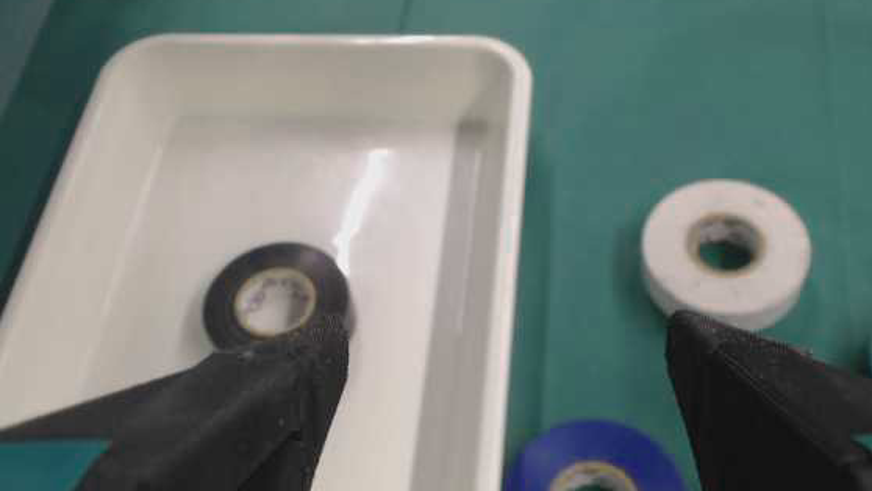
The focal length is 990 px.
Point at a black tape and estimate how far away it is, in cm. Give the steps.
Location: (297, 271)
Edges: (203, 309), (341, 272)
Apparent size = √((341 - 203)² + (309 - 272)²) = 143 px
Real size ≈ 6.5 cm
Depth = focal length · real size / apparent size = 990 · 6.5 / 143 = 45.0 cm
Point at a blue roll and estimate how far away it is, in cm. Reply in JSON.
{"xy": [585, 452], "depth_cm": 41.2}
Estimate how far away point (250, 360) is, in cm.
12.0
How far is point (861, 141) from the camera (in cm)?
51.5
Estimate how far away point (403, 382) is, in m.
0.455
